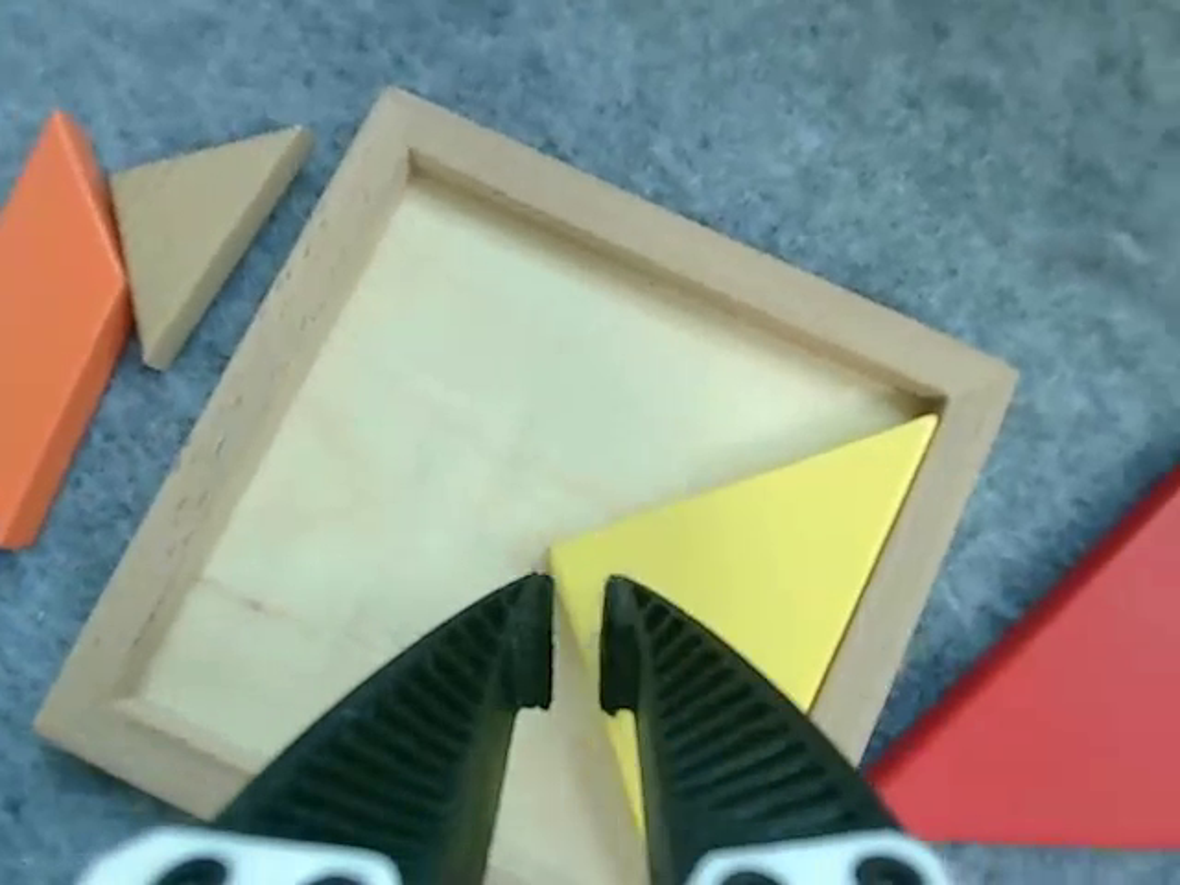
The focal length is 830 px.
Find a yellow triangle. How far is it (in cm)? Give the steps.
Location: (775, 535)
Edge pixels: (739, 483), (813, 699)
Apparent size = √((813 - 739)² + (699 - 483)²) = 228 px
Actual size ≈ 3.6 cm
Distance from the camera = focal length × actual size / apparent size = 830 × 3.6 / 228 = 13.1 cm
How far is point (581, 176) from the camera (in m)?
0.14
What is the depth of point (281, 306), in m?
0.14
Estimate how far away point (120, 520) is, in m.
0.14
